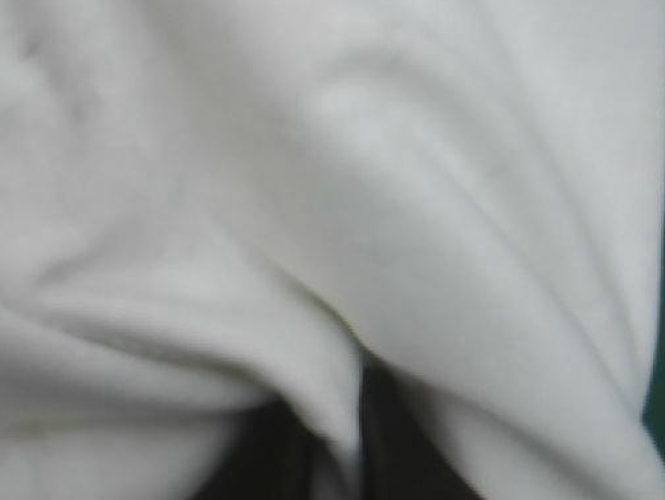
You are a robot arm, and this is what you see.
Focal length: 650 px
I want to know how far the surface at (321,480) is from the camera. 10.2 cm
As seen in the photo, which lies farther from the camera: the surface at (550,81) or the surface at (441,491)? the surface at (550,81)
What's the range from the camera to the surface at (319,467)? 10.1 cm
From the camera's viewpoint, is the surface at (490,431) closer in than the surface at (423,451)? nope
How far into the scene is the surface at (647,330), counting from the camera? 12.6 cm
